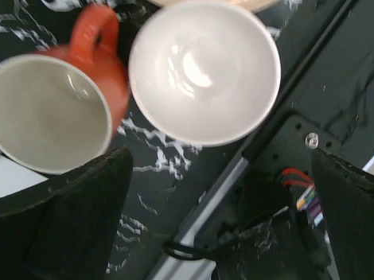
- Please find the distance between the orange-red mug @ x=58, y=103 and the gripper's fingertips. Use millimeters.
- 166 mm.
